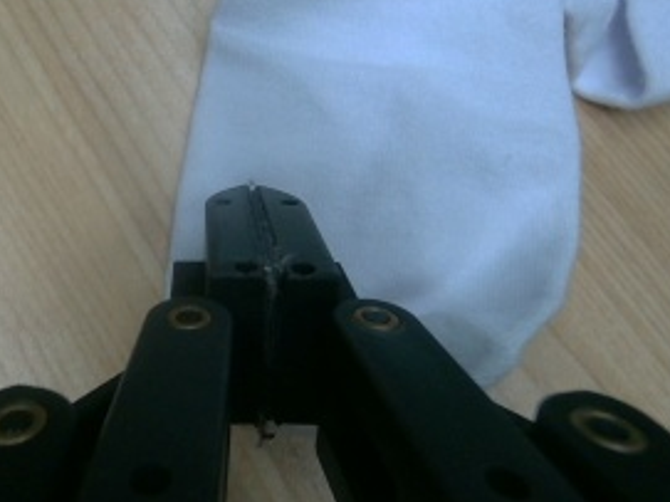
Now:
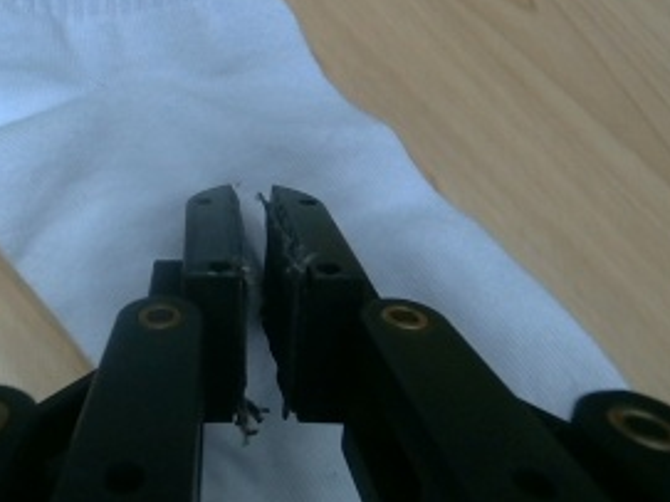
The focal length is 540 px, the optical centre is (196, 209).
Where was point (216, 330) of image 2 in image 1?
on the gripper
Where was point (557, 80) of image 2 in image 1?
out of view
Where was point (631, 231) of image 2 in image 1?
out of view
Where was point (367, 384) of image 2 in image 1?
on the gripper
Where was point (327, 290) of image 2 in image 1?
on the gripper
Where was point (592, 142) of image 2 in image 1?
out of view
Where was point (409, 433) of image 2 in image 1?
on the gripper
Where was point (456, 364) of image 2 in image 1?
on the gripper
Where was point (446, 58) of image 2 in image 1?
out of view
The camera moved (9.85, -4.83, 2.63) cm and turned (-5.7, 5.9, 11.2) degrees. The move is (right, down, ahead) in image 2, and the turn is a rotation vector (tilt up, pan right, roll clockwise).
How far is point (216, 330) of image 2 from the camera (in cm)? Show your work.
Match in image 1: it moves with the camera, so can't triangulate
Depth ≈ 7.6 cm
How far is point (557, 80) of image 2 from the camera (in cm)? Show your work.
Match in image 1: out of view, so can't triangulate
Depth ≈ 14.0 cm
